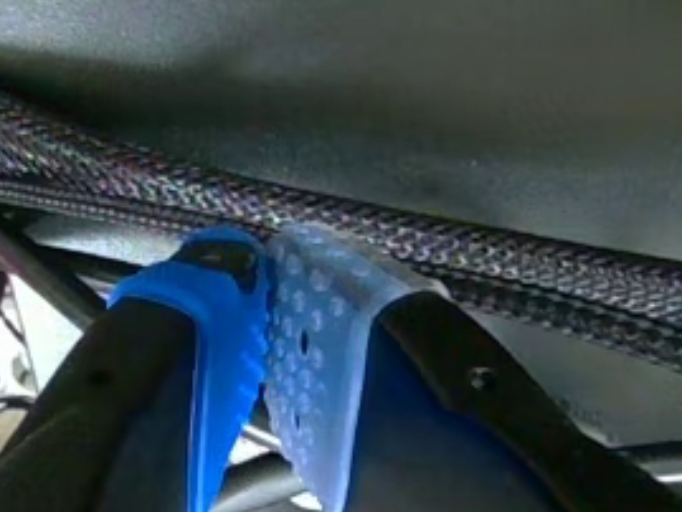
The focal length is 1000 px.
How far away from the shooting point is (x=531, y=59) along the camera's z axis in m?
0.181

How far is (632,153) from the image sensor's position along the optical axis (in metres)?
0.190

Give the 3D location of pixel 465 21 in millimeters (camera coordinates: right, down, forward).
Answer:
(21, -41, 177)

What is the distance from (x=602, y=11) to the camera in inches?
7.03

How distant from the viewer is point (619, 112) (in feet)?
0.611

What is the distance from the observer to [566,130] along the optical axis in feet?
0.613

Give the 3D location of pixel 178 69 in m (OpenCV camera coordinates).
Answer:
(-0.029, -0.033, 0.175)

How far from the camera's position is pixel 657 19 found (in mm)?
180

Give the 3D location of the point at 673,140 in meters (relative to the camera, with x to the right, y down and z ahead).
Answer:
(0.059, -0.021, 0.190)

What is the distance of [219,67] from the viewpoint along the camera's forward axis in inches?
6.92

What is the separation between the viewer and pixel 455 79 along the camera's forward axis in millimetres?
181

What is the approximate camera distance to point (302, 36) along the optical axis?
0.575ft
